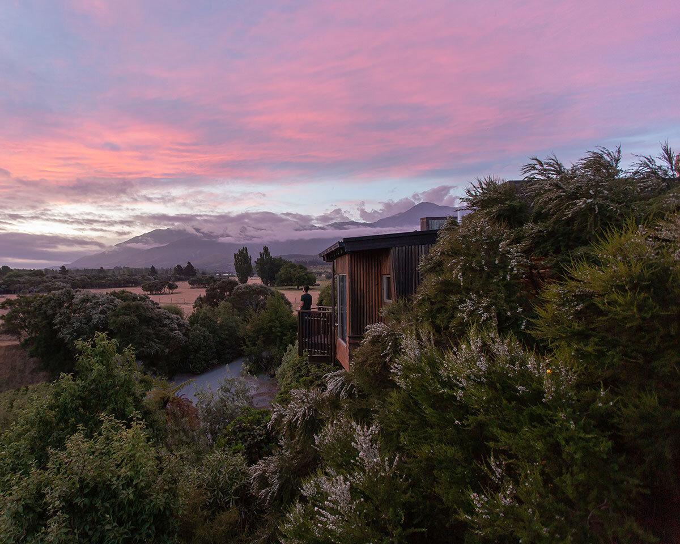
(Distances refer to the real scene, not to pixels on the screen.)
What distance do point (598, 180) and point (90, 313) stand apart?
22878 millimetres

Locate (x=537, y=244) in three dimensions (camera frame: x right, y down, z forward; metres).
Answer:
(2.35, -0.33, 4.21)

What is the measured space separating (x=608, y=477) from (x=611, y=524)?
0.88 feet

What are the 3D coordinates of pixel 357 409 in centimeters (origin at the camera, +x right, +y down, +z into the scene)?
(26, 201, 516)

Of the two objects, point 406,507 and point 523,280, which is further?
point 523,280

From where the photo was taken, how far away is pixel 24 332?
20766mm

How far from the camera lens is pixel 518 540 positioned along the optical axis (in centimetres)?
238

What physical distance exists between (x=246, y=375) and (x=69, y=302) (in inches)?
443

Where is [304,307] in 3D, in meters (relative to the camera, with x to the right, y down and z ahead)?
(-1.35, 1.33, 13.30)

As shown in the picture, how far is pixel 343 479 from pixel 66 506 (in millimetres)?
2844

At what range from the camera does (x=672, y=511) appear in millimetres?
2266

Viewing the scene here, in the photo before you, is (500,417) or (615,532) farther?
(500,417)

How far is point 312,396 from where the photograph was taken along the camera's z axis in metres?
6.20

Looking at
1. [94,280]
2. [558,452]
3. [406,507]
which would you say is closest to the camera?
[558,452]

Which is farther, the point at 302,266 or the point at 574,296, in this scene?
the point at 302,266

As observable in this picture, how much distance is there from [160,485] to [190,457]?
3.95 metres

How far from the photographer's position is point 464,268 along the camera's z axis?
4375mm

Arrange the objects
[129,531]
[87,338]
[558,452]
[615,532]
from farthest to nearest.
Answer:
[87,338] → [129,531] → [558,452] → [615,532]

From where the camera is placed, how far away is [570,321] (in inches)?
114

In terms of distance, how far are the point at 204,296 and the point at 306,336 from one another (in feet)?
80.5

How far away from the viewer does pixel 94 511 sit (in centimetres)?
372

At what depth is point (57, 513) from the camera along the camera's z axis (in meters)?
3.45

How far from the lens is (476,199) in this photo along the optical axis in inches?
201
